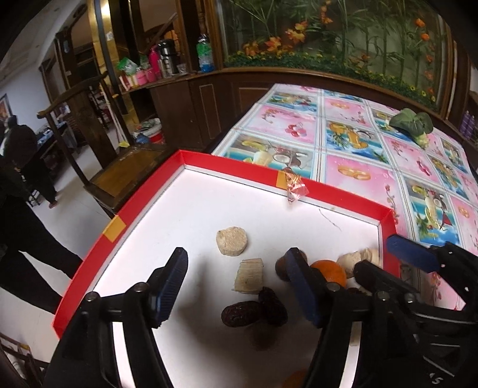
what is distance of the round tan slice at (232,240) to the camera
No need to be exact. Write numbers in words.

Fifteen centimetres

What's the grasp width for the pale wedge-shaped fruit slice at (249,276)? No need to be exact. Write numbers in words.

Two centimetres

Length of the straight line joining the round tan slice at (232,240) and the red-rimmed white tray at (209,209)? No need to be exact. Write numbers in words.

Five centimetres

